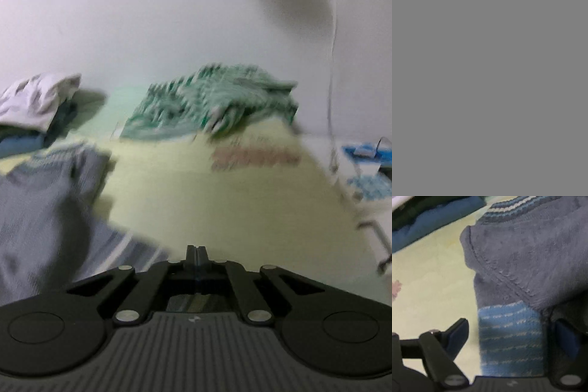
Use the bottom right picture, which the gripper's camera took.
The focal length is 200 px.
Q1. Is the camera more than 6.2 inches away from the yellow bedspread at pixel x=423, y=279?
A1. yes

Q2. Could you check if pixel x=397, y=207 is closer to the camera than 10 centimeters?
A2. no

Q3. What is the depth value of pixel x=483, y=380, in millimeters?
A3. 63

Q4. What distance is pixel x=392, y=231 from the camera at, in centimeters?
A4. 36.4

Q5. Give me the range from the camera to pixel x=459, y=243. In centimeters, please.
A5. 30.1

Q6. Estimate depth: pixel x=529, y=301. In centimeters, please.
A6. 15.8

